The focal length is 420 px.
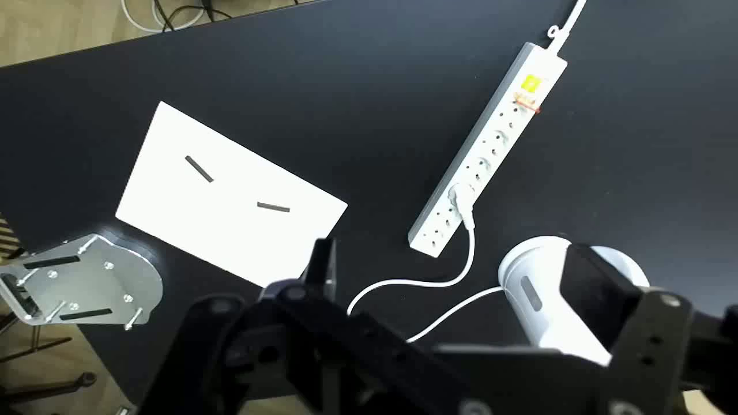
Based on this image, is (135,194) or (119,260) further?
(119,260)

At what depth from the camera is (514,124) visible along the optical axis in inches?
22.73

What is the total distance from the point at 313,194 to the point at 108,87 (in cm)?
31.2

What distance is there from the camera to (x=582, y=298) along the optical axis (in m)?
0.146

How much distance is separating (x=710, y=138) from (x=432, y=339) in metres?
0.546

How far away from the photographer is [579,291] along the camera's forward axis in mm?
148

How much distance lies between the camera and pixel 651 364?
85 mm

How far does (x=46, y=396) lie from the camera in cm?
204.8

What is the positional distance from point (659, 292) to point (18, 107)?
2.478ft

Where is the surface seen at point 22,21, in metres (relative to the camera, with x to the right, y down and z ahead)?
(-1.135, -0.614, 1.376)

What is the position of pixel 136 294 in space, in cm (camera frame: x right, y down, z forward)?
(-40.7, 14.7, 73.2)

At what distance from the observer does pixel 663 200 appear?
2.161 ft

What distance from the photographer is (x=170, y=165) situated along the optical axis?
0.627 m

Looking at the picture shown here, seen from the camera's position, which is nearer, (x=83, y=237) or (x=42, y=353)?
(x=83, y=237)

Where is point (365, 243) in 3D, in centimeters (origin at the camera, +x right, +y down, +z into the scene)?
(-1.0, 5.5, 69.8)

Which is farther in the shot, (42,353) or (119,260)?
(42,353)

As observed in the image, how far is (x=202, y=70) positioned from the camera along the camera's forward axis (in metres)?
0.564

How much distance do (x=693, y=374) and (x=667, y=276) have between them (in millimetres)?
745

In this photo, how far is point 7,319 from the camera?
6.031ft

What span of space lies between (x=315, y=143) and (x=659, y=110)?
0.488 m

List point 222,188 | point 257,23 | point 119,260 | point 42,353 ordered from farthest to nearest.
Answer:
point 42,353 > point 119,260 > point 222,188 > point 257,23

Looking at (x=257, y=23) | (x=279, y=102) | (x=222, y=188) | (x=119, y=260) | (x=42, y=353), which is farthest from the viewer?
(x=42, y=353)

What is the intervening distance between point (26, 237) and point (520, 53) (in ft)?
2.647
